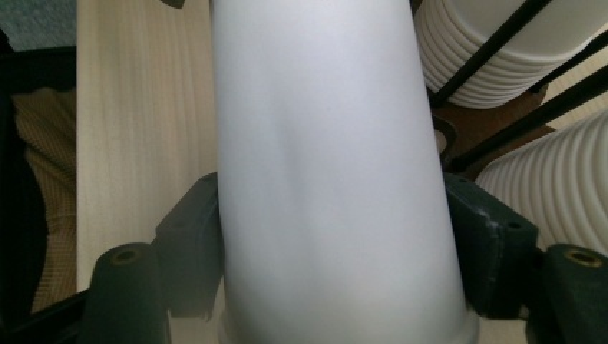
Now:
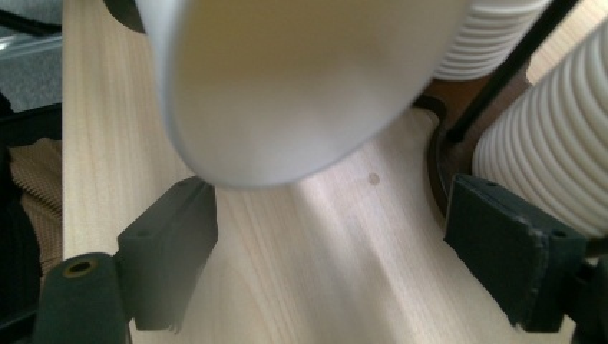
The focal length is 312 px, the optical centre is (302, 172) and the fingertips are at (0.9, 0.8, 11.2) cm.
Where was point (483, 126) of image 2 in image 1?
[489, 161]
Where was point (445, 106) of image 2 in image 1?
[455, 132]
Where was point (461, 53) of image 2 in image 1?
[481, 86]
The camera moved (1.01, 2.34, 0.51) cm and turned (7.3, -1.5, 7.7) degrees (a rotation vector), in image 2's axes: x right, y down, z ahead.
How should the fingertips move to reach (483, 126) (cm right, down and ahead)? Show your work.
Match in image 1: (489, 161)
Lens distortion: small
Without the rotation = (489, 161) rotated by (-7.3, 1.5, -7.7) degrees = (499, 175)
Shift in y = 175 - 126 = 49 px
Pixels from centre = 175 - 172 = 3 px
Depth = (focal length · move down - pixels from centre · move ahead) / shift = (312 · 2.34 - 3 · 0.51) / 49 = (730.08 - 1.53) / 49 = 728.55 / 49 = 14.9 cm
Right of the camera = (x - centre x) · depth / focal length = (483 - 302) · 14.9 / 312 = 8.6 cm
Down from the camera = (y - centre y) · depth / focal length = (126 - 172) · 14.9 / 312 = -2.2 cm
Offset = (right, down, depth) - fingertips = (8.6, -2.2, 14.9) - (0.9, 0.8, 11.2) = (7.7, -3.0, 3.7) cm
Between the fingers? no
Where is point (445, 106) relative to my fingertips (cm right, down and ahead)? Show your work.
Match in image 1: (455, 132)
Lens distortion: small
Without the rotation = (455, 132) rotated by (-7.3, 1.5, -7.7) degrees = (459, 151)
Shift in y = 151 - 106 = 45 px
Pixels from centre = 151 - 172 = -21 px
Depth = (focal length · move down - pixels from centre · move ahead) / shift = (312 · 2.34 - (-21) · 0.51) / 45 = (730.08 - (-10.71)) / 45 = 740.79 / 45 = 16.5 cm
Right of the camera = (x - centre x) · depth / focal length = (445 - 302) · 16.5 / 312 = 7.6 cm
Down from the camera = (y - centre y) · depth / focal length = (106 - 172) · 16.5 / 312 = -3.5 cm
Offset = (right, down, depth) - fingertips = (7.6, -3.5, 16.5) - (0.9, 0.8, 11.2) = (6.7, -4.3, 5.3) cm
Between the fingers? no
